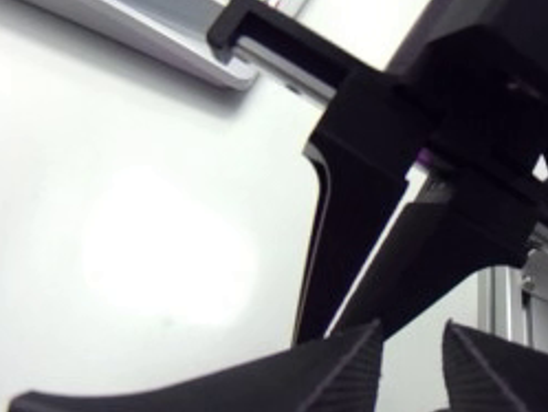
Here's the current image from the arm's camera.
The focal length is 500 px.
At what distance from the camera does the spot at <423, 294> appear? about 14.1 centimeters
How far is the spot at <12, 122> away from the spot at <542, 58>? about 36.2 centimeters
which is deeper the spot at <480, 206> or the spot at <12, 122> the spot at <12, 122>
i need the depth for the spot at <542, 58> about 8.5 centimeters
How much distance separates the camera from the spot at <117, 78>? about 40.0 centimeters
How much is the distance from the spot at <117, 78> to the spot at <480, 206>? about 34.4 centimeters
Depth reading at the spot at <311, 51>? about 14.7 centimeters
How far off is the spot at <320, 42> from whoever took this picture? about 14.5 centimeters
